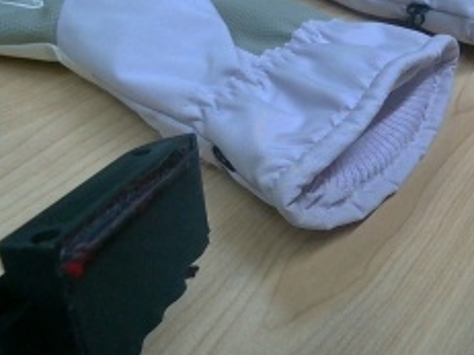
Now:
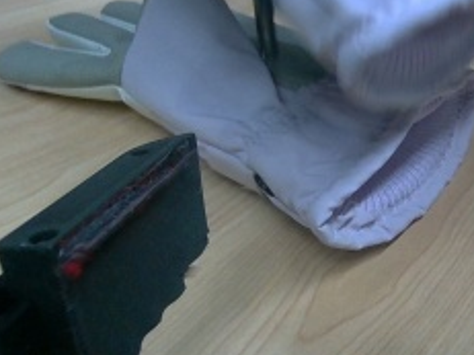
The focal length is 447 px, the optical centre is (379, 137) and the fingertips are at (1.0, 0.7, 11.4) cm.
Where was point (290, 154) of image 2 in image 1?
[252, 125]
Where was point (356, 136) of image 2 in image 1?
[325, 106]
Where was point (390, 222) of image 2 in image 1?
[362, 199]
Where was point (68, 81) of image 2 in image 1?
out of view
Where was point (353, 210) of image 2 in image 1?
[323, 187]
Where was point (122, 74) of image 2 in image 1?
[57, 31]
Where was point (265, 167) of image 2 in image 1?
[225, 138]
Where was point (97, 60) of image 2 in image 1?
[27, 14]
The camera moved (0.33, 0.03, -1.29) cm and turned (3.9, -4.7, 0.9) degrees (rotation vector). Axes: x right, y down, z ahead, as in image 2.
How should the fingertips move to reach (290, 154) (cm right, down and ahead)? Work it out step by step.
Match in image 1: (252, 125)
Lens distortion: small
Corrected for the turn = (252, 125) rotated by (-3.9, 4.7, -0.9) degrees = (291, 157)
Parallax in y = 157 − 154 = 3 px, too small to triangulate
Depth ≈ 17.4 cm
Right of the camera = (x − centre x) × depth ÷ focal length = (290 − 379) × 17.4 ÷ 447 = -3.5 cm
Down from the camera = (y − centre y) × depth ÷ focal length = (154 − 137) × 17.4 ÷ 447 = 0.7 cm
From the fingertips = (right, down, depth) − fingertips = (-3.5, 0.7, 17.4) − (1.0, 0.7, 11.4) = (-4.5, 0.0, 6.0) cm
Between the fingers? no
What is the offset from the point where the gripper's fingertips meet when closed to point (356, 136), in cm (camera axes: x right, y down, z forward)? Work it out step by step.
Match in image 1: (325, 106)
Lens distortion: small
Corrected for the turn = (325, 106) rotated by (-3.9, 4.7, -0.9) degrees = (362, 137)
Parallax in x = 362 − 356 = 6 px, too small to triangulate
Depth ≈ 18.5 cm
Right of the camera = (x − centre x) × depth ÷ focal length = (356 − 379) × 18.5 ÷ 447 = -1.0 cm
Down from the camera = (y − centre y) × depth ÷ focal length = (136 − 137) × 18.5 ÷ 447 = 0.0 cm
From the fingertips = (right, down, depth) − fingertips = (-1.0, 0.0, 18.5) − (1.0, 0.7, 11.4) = (-2.0, -0.7, 7.1) cm
Between the fingers? no
